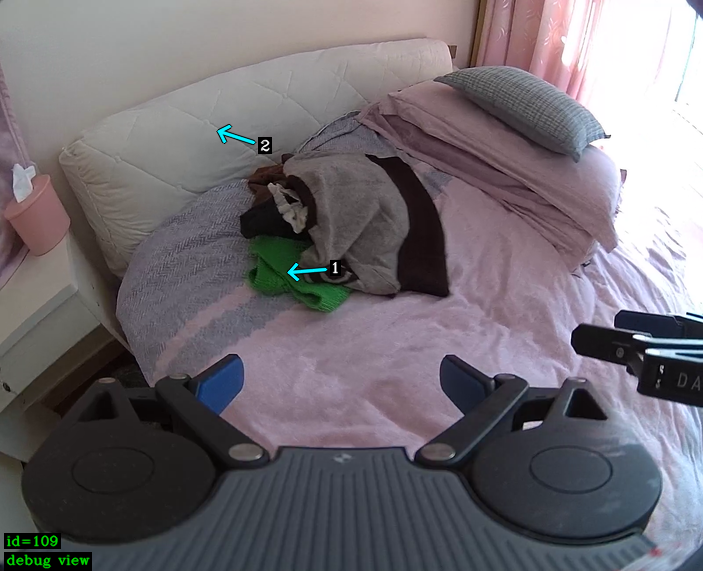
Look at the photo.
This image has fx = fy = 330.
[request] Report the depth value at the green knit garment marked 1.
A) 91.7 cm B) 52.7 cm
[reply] B)
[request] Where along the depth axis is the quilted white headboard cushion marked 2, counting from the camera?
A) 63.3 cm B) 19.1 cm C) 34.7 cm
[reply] A)
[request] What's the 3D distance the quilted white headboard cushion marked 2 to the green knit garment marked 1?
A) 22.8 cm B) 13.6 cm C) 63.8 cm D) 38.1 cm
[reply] D)
